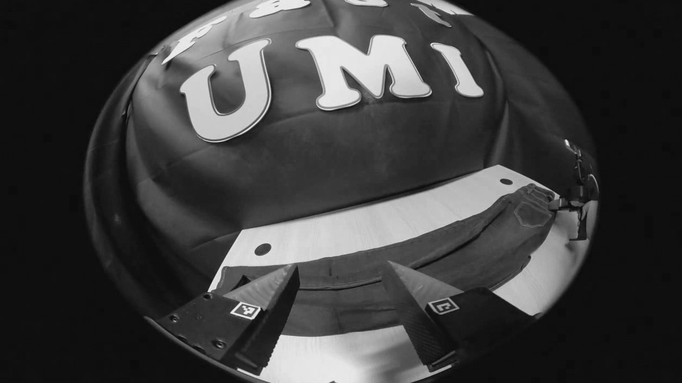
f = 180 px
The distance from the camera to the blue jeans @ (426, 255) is 27.8 cm.
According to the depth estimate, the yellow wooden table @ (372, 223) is 45.9 cm from the camera.
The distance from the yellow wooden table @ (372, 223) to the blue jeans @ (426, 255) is 20.0 cm.
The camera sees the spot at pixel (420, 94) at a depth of 39.8 cm.
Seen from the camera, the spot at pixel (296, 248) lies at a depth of 42.6 cm.
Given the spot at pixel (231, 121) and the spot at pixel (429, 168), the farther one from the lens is the spot at pixel (429, 168).
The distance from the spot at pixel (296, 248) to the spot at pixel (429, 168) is 48.7 cm.
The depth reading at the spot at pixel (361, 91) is 38.0 cm.
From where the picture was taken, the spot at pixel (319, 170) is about 46.5 cm away.
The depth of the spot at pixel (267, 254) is 42.1 cm.
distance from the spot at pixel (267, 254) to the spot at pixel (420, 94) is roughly 67.9 cm
